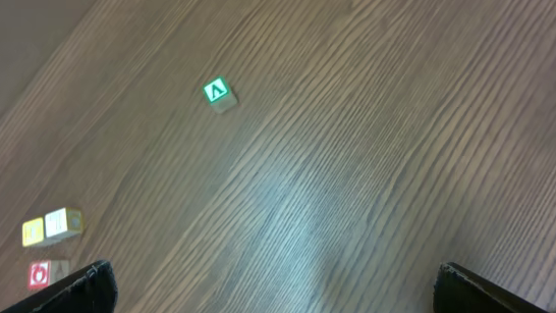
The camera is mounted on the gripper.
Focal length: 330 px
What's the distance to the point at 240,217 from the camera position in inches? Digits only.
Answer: 15.5
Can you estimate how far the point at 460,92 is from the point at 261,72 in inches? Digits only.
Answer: 9.5
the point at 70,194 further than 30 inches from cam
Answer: no
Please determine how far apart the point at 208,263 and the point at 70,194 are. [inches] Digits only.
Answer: 8.9
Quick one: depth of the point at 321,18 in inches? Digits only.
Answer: 17.4
